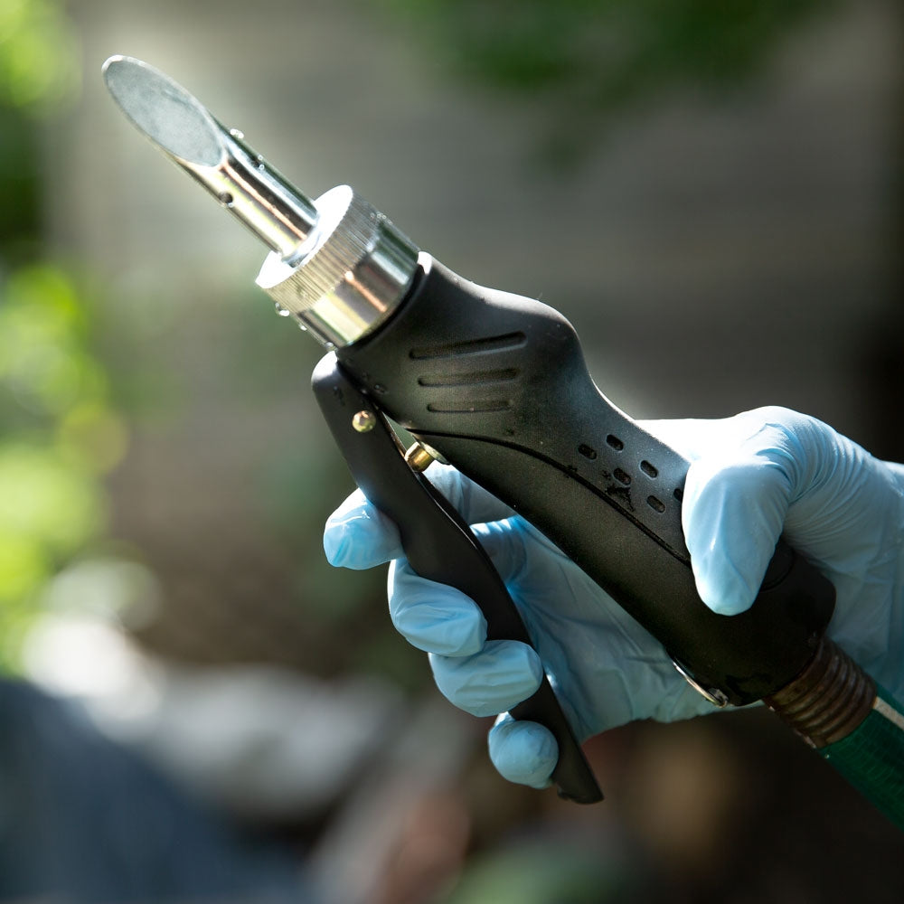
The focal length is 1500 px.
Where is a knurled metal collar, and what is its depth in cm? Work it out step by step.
Pixel: (343, 270)
Endpoints: (300, 321), (385, 218)
Size in pixels = √((385 - 300)² + (321 - 218)²) = 134 px
Actual size ≈ 3.2 cm
Distance = focal length × actual size / size in pixels = 1500 × 3.2 / 134 = 35.8 cm
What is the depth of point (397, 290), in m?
0.361
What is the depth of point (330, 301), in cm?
35.7
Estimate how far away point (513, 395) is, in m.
0.371
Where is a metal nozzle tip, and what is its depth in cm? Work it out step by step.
Pixel: (164, 111)
Endpoints: (107, 61), (221, 160)
Size in pixels = √((221 - 107)² + (160 - 61)²) = 151 px
Actual size ≈ 3.4 cm
Distance = focal length × actual size / size in pixels = 1500 × 3.4 / 151 = 33.8 cm
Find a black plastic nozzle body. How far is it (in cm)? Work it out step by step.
Pixel: (579, 471)
Endpoints: (399, 308), (796, 673)
Size in pixels = √((796 - 399)² + (673 - 308)²) = 539 px
Actual size ≈ 13.5 cm
Distance = focal length × actual size / size in pixels = 1500 × 13.5 / 539 = 37.6 cm
